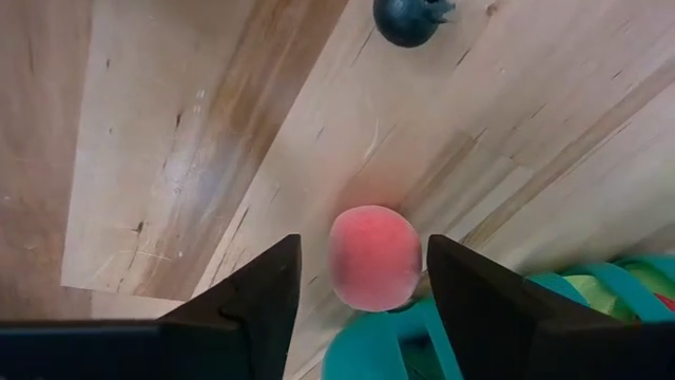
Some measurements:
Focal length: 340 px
**Question:** If a banner gradually covered the image from the top down, which of the pink peach located at x=375, y=257 or the small dark berry located at x=409, y=16 would be hidden first?
**Answer:** the small dark berry

**Question:** If the image is revealed gradually from the bottom up, which of the small dark berry located at x=409, y=16 or the pink peach located at x=375, y=257 appears last?
**Answer:** the small dark berry

**Question:** A helper must lay a rope straight from the camera to one object. Which requires the longest rope, the small dark berry located at x=409, y=16 or the pink peach located at x=375, y=257?
**Answer:** the pink peach

